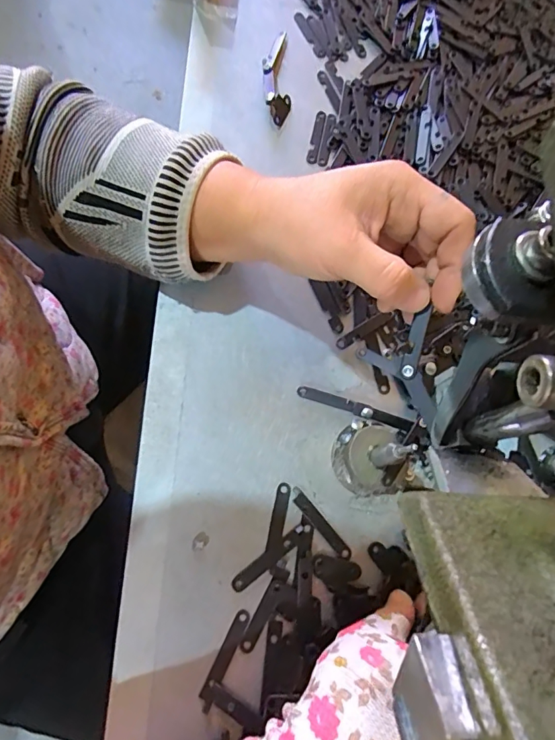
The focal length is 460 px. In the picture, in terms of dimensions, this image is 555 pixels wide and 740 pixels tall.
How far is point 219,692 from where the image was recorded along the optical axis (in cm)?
26.0

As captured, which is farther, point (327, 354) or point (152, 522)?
point (327, 354)

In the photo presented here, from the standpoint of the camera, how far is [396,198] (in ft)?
0.73

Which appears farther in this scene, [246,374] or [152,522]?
[246,374]

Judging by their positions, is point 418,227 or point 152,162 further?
point 152,162

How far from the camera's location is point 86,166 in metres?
0.28

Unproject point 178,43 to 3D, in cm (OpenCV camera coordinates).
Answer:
(-29.2, -96.2, 135.1)

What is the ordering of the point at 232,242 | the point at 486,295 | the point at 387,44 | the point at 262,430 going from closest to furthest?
the point at 486,295 < the point at 232,242 < the point at 262,430 < the point at 387,44

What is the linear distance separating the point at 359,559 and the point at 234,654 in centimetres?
9.2

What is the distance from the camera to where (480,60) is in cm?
40.0

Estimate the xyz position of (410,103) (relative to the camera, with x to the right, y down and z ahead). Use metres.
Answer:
(0.111, -0.222, 0.382)

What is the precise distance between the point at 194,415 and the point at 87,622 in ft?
0.84

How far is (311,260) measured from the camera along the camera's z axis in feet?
0.76

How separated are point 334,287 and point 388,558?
18.7 centimetres

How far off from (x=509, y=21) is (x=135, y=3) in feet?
4.55

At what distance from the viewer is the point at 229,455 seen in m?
0.30

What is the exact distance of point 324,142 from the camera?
1.222 feet

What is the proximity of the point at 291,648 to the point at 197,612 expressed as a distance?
59 mm

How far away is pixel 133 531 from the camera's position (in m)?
0.28

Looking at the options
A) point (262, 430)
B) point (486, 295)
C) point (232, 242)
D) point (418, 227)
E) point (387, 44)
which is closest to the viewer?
point (486, 295)

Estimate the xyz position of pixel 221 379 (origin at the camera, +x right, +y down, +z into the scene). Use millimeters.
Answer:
(-38, 6, 312)

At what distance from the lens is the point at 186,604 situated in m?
0.27

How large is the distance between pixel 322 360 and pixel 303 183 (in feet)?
0.41
